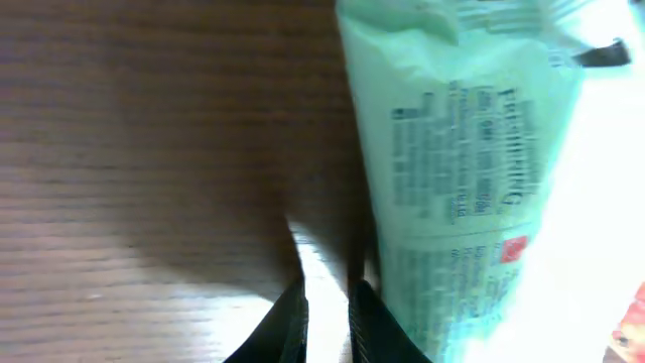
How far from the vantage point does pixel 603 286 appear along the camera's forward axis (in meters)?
0.10

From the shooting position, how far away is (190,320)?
0.304 ft

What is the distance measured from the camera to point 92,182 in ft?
0.24

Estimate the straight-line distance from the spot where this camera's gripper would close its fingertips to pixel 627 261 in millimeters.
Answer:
91

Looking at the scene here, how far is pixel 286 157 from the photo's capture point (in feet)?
0.25

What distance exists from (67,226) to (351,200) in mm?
68

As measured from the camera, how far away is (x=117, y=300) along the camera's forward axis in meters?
0.09

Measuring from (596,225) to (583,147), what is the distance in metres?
0.03

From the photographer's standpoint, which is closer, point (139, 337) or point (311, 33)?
point (311, 33)

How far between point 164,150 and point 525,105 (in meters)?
0.08

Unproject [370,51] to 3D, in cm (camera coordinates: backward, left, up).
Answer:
(-6.3, -0.9, 2.5)

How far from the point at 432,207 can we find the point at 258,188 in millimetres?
41

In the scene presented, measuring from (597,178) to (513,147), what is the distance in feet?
0.11

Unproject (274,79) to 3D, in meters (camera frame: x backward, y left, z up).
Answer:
(-0.069, 0.011, 0.022)

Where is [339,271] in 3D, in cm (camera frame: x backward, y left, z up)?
(-9.3, -0.4, -2.5)

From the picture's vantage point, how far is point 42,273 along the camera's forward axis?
0.265ft

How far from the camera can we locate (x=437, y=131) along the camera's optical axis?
0.07m

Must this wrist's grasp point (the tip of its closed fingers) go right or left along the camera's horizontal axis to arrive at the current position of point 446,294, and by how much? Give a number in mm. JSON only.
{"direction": "right", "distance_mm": 31}

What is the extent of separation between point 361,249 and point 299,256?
0.02m

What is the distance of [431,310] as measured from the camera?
81mm

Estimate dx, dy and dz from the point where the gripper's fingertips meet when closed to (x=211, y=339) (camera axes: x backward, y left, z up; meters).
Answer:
(-0.001, 0.033, -0.013)

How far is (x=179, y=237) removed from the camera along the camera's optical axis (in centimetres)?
8.2

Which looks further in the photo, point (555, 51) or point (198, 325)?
point (198, 325)
